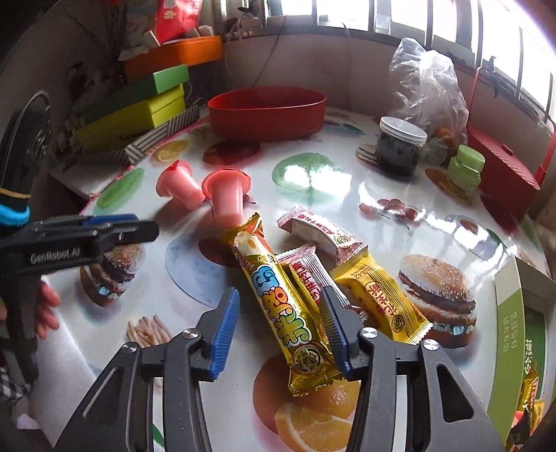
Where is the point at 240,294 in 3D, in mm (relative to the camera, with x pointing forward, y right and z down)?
(149, -26, 42)

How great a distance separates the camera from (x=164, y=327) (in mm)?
131

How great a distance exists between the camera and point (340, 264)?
0.146 metres

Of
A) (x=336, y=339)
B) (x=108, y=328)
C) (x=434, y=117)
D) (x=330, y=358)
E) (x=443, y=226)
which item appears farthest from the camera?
(x=434, y=117)

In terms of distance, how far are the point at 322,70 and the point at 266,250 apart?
1.650 ft

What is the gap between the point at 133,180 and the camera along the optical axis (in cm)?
25.8

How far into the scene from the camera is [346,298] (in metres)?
0.131

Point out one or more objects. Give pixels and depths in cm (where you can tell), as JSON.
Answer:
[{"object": "long yellow snack bar", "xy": [283, 308], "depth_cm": 11.7}, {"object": "green box", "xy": [509, 334]}]

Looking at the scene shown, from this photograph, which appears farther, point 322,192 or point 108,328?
point 322,192

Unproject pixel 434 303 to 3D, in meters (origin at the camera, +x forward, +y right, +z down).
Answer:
(0.132, 0.126, 0.053)

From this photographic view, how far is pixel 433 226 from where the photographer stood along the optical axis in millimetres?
185

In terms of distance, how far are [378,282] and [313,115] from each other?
0.276 m

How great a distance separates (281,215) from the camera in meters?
0.199

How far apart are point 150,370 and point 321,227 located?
0.144 metres

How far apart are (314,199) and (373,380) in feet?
0.602

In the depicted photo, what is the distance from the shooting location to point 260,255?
142mm

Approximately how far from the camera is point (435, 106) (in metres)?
0.228

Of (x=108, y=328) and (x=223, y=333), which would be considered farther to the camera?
(x=108, y=328)
